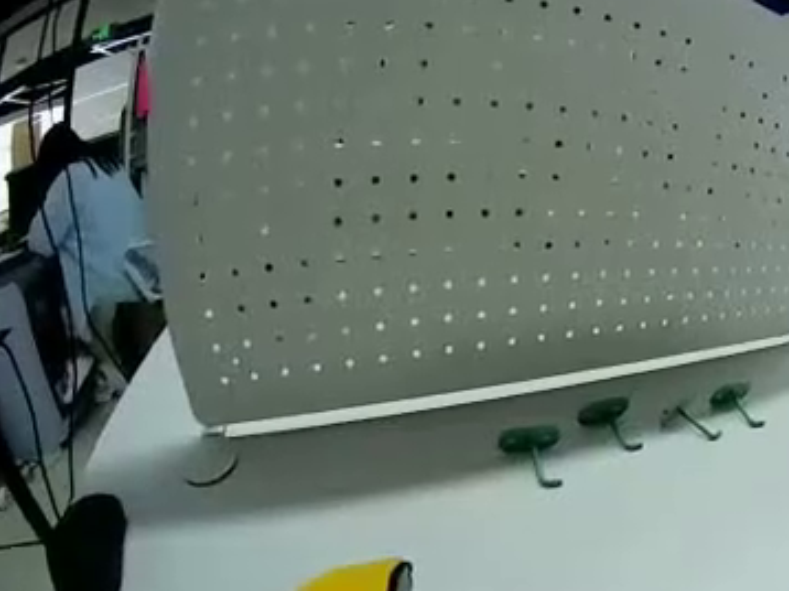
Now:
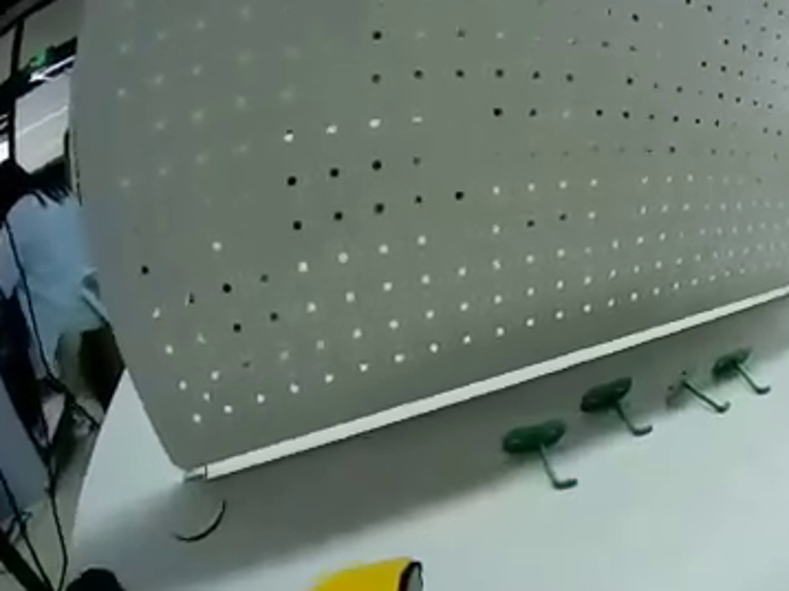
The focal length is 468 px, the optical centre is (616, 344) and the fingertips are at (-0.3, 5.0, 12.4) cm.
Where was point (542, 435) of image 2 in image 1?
[535, 438]
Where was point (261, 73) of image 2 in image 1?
[317, 82]
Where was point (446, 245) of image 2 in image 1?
[470, 257]
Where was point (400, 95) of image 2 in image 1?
[439, 118]
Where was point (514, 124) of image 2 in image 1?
[542, 153]
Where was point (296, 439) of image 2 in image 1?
[312, 415]
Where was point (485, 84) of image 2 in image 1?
[518, 115]
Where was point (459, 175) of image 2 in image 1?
[488, 194]
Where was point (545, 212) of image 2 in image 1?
[564, 237]
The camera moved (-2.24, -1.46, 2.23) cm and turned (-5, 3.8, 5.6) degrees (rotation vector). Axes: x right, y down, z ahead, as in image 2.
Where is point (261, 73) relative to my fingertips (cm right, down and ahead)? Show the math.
In image 1: (317, 82)
Lens distortion: too large to triangulate
Estimated depth ~ 15.9 cm
Right of the camera ~ -18.6 cm
Down from the camera ~ -14.2 cm
From the fingertips = (right, down, depth) - fingertips = (-18.6, -14.2, 15.9) - (-0.3, 5.0, 12.4) = (-18.3, -19.2, 3.5) cm
Would the fingertips close on that exact spot? no
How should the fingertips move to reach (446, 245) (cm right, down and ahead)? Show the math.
In image 1: (470, 257)
Lens distortion: too large to triangulate
Estimated depth ~ 28.2 cm
Right of the camera ~ -10.9 cm
Down from the camera ~ -6.4 cm
From the fingertips = (right, down, depth) - fingertips = (-10.9, -6.4, 28.2) - (-0.3, 5.0, 12.4) = (-10.6, -11.4, 15.8) cm
Would the fingertips close on that exact spot? no
